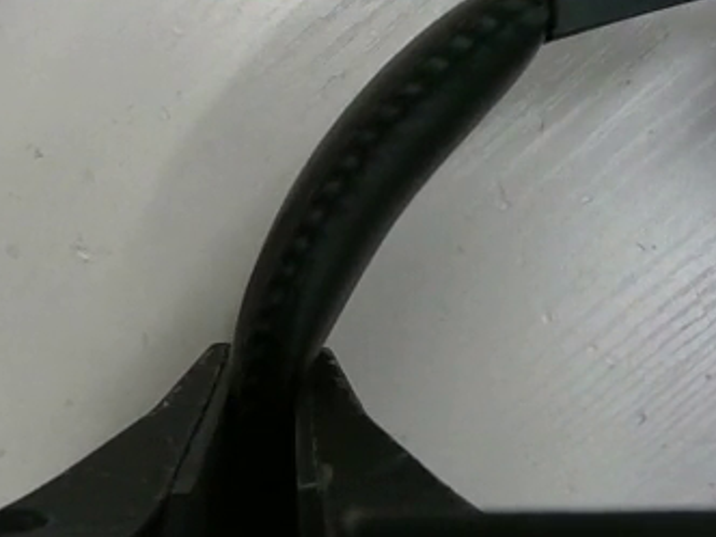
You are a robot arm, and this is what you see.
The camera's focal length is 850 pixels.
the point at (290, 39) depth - 14 cm
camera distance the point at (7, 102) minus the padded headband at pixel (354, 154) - 4 cm
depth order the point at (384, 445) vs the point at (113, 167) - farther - the point at (113, 167)
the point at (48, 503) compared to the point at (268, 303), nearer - the point at (48, 503)
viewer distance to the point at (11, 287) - 15 cm
